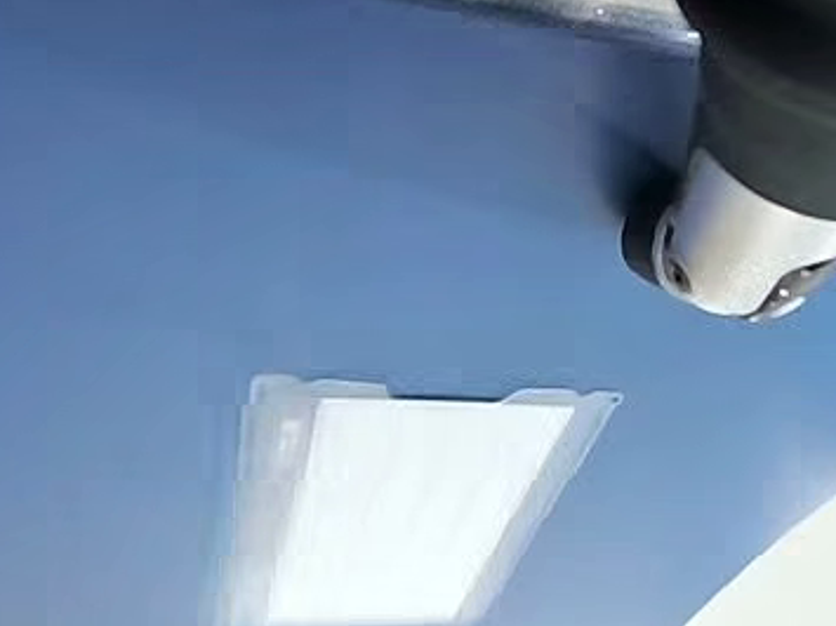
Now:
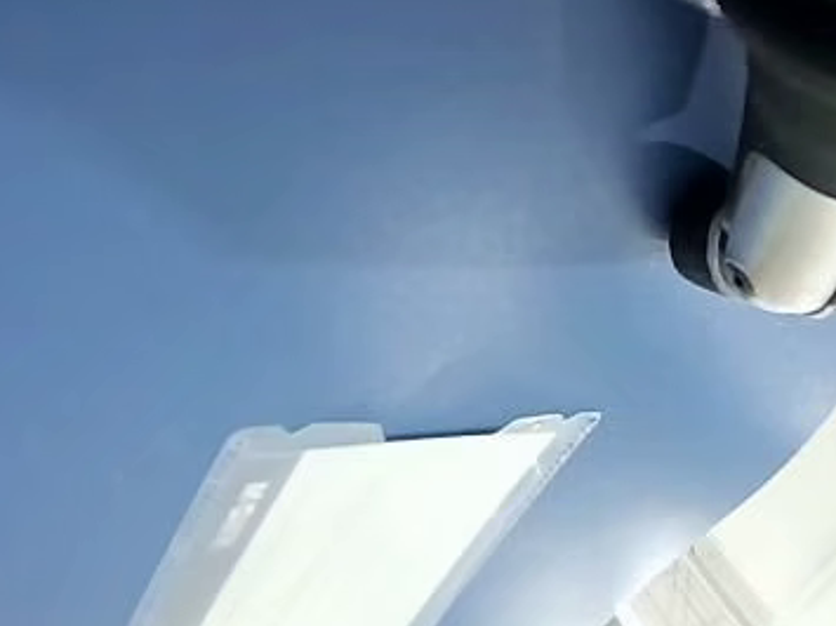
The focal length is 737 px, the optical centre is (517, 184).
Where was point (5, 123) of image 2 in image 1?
out of view
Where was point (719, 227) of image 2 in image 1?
on the gripper
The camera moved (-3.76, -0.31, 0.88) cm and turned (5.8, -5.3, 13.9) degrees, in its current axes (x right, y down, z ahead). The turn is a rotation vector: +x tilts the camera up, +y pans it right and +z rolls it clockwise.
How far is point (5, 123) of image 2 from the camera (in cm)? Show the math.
Match in image 1: out of view, so can't triangulate
Depth ~ 7.2 cm
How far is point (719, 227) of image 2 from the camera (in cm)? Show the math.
Match in image 1: it moves with the camera, so can't triangulate
Depth ~ 10.6 cm
